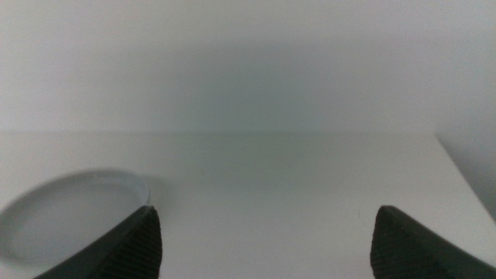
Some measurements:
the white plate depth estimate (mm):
444
